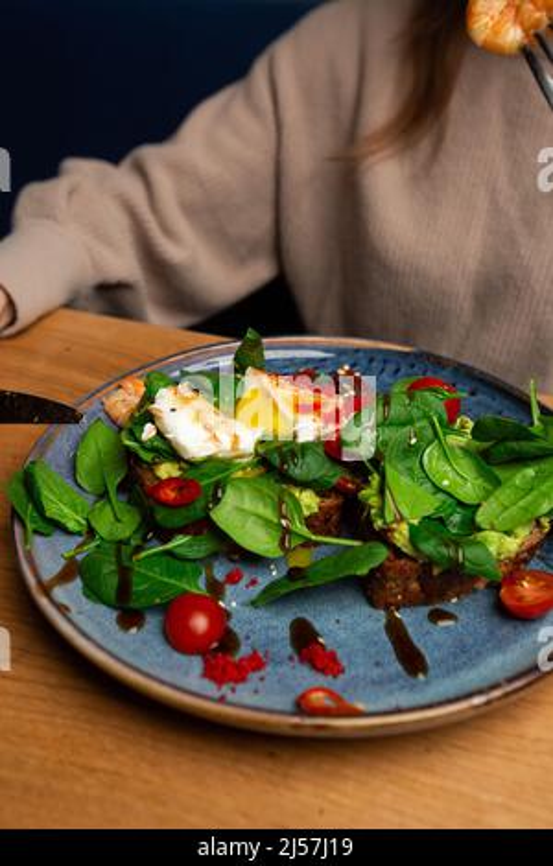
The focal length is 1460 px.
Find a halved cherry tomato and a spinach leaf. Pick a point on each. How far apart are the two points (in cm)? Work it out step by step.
Halved cherry tomato: at (325, 702), depth: about 62.0 cm
Spinach leaf: at (264, 518), depth: about 69.0 cm
Offset in the image plane: about 7.9 cm
Depth offset = 69.0 - 62.0 = 7.0 cm
Straight-line distance = sqrt(offset in the image plane^2 + depth offset^2) = sqrt(7.9^2 + 7.0^2) = 10.6 cm
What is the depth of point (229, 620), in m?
0.68
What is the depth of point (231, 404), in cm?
73.7
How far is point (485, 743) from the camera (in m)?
0.64
